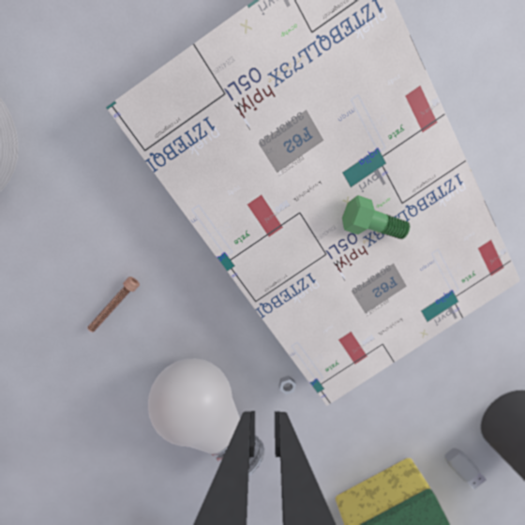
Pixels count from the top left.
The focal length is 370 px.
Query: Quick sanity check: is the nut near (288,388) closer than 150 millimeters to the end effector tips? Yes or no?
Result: Yes.
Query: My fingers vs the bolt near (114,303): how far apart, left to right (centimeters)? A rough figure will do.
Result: 8 to the left
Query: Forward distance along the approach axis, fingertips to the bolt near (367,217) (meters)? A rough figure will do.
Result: 0.06
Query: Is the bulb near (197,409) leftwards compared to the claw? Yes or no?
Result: Yes.
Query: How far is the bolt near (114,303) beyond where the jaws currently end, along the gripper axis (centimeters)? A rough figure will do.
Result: 8
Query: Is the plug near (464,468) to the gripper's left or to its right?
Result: right
